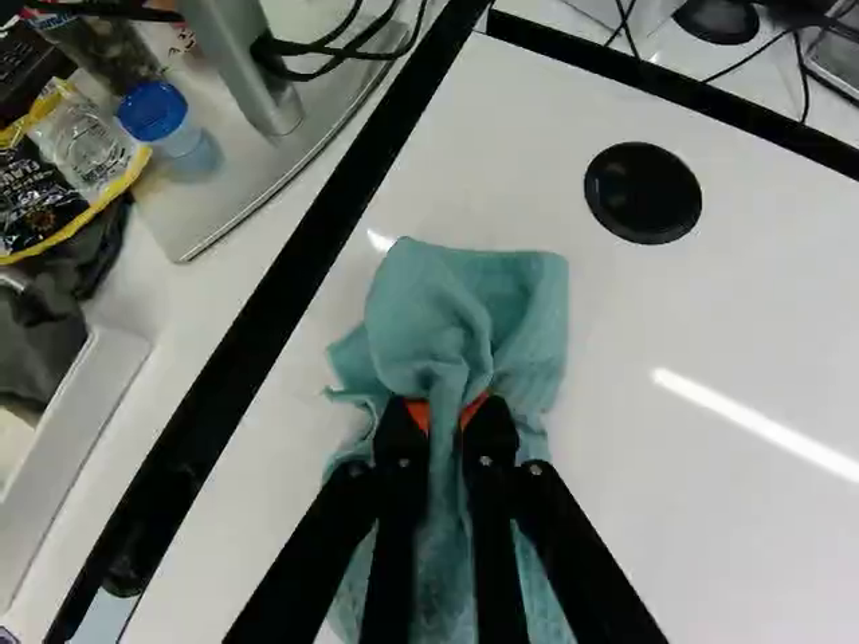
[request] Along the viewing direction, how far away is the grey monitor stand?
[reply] 0.311m
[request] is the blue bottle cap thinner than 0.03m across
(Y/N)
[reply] N
